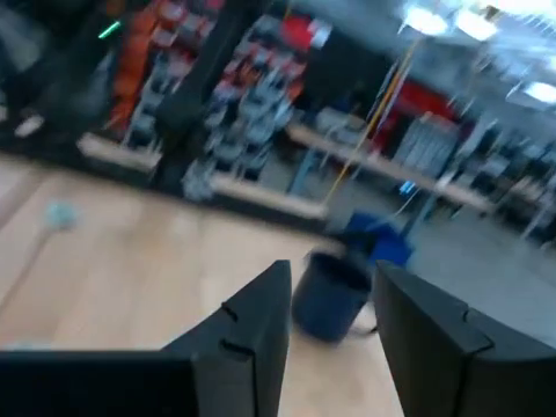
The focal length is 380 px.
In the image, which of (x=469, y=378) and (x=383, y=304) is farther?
(x=383, y=304)

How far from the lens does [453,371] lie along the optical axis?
6.0cm

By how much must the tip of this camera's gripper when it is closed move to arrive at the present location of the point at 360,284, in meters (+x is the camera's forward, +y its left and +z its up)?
(0.391, -0.097, -0.083)

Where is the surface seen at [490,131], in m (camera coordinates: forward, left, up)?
(4.793, -2.817, 1.021)

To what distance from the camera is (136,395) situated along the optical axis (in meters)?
0.036

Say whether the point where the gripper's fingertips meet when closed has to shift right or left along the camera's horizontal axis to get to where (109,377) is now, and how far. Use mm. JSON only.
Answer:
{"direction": "left", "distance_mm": 31}

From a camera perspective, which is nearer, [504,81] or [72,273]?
[72,273]

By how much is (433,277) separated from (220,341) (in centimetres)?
344.2

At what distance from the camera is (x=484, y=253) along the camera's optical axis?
178.93 inches

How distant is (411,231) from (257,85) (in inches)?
74.29

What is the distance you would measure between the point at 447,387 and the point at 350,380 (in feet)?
1.360

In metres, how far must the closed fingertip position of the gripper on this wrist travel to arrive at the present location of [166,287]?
0.388

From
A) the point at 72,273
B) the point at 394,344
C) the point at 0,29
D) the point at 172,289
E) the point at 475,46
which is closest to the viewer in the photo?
the point at 394,344

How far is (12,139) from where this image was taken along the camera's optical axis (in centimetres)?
61.4

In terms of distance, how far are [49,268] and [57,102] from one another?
18.4 cm

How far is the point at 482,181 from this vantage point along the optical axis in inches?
197.50

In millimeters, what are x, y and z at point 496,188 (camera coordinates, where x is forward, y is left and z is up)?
(4993, -3018, 280)

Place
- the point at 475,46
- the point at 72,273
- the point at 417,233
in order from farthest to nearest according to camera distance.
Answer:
the point at 475,46
the point at 417,233
the point at 72,273

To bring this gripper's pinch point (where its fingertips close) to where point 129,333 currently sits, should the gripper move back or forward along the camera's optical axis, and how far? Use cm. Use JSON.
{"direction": "forward", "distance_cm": 26.8}

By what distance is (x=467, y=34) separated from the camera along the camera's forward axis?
176.93 inches

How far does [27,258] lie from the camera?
414 millimetres

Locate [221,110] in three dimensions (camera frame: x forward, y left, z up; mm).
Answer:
(2334, 345, 607)

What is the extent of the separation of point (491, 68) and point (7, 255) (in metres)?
5.427

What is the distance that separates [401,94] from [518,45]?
2070 mm

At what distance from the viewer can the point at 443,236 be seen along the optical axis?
14.591 feet

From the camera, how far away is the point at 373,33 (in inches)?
176.86
